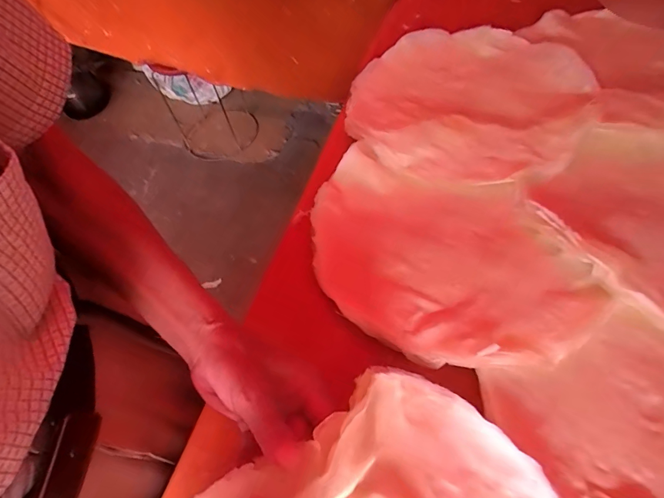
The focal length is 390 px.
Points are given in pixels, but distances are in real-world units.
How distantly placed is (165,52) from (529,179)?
1255 millimetres

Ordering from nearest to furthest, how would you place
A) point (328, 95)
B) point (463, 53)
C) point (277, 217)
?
point (463, 53), point (328, 95), point (277, 217)

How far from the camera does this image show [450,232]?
0.476 meters

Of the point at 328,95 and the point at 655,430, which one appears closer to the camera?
the point at 655,430

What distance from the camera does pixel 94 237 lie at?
0.325 meters

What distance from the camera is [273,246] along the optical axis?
4.886 feet

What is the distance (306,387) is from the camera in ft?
0.997

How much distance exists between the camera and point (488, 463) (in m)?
0.339

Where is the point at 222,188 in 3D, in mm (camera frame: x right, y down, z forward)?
(-450, -251, 1605)

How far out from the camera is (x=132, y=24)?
1.258 metres

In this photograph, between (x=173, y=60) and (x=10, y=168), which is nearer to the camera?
(x=10, y=168)

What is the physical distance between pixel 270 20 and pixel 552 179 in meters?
0.993

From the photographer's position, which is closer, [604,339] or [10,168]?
[10,168]

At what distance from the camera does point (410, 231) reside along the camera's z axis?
1.603 ft

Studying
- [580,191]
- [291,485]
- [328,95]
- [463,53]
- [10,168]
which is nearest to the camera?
[10,168]

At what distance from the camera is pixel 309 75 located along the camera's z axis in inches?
46.64

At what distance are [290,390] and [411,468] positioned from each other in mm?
140

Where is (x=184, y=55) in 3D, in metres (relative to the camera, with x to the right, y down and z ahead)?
(-0.487, -0.638, 1.281)

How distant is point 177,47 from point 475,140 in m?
1.139

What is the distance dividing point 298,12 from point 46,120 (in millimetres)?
1001

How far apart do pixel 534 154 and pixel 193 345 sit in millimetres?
474

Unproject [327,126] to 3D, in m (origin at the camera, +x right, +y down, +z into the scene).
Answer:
(-0.019, -0.517, 1.642)

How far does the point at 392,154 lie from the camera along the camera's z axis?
53.3 centimetres
